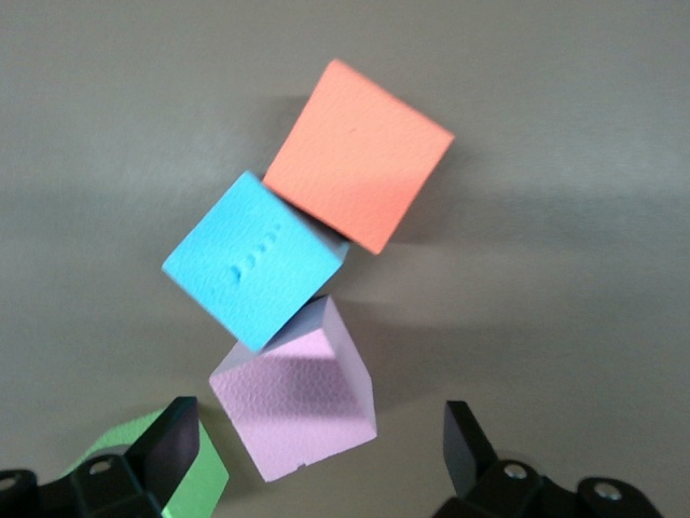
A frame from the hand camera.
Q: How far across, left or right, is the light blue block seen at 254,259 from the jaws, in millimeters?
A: left 31
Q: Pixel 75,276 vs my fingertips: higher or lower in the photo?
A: higher
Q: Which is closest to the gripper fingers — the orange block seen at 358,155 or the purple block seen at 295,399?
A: purple block
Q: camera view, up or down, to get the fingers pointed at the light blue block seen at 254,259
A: up
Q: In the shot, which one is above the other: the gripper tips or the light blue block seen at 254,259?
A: the light blue block seen at 254,259
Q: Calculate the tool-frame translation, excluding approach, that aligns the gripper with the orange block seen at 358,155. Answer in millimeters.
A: right 15, then up 106
